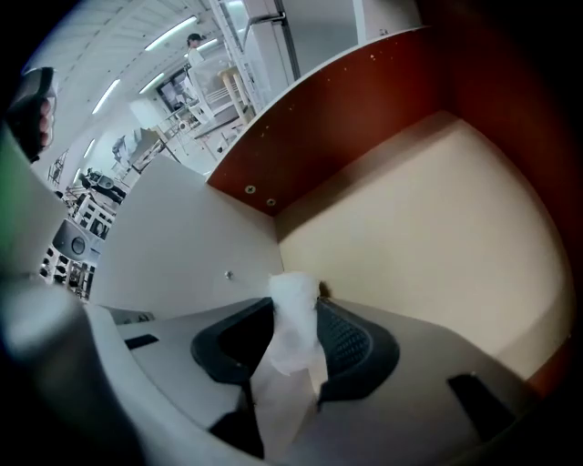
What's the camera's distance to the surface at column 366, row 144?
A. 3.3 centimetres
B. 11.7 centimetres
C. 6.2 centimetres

B.

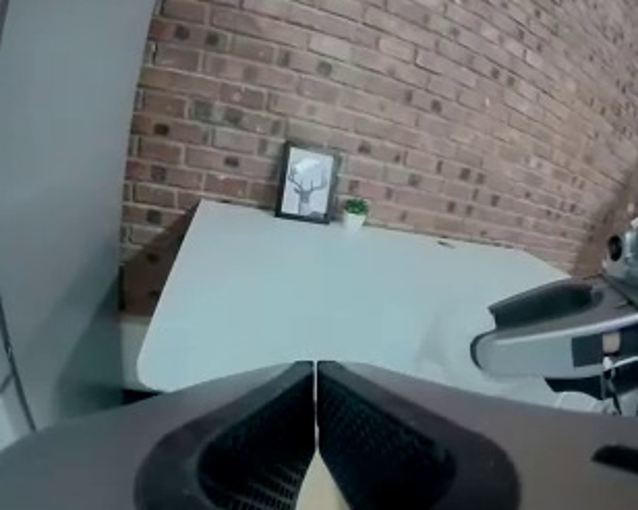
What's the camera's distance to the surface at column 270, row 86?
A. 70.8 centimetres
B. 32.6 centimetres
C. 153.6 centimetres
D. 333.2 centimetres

A.

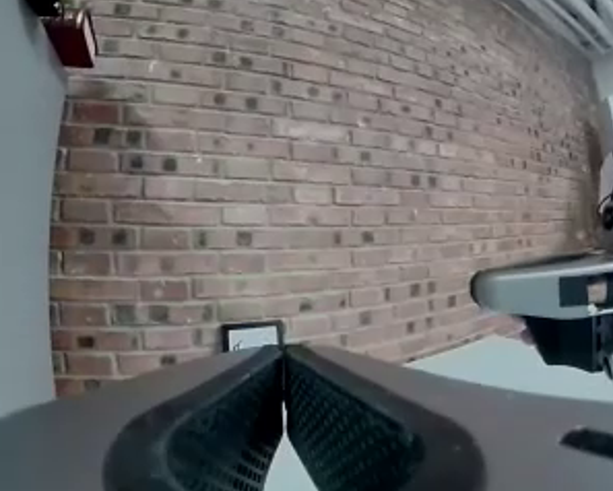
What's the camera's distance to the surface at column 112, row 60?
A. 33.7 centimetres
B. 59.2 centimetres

B.

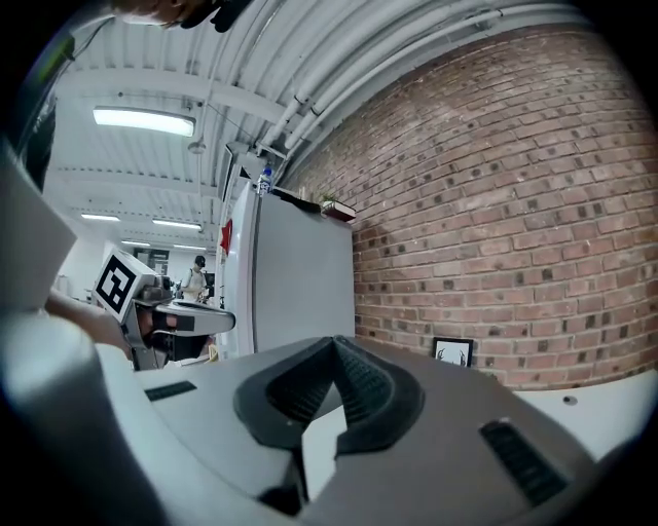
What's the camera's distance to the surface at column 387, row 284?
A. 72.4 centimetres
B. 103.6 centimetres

A.

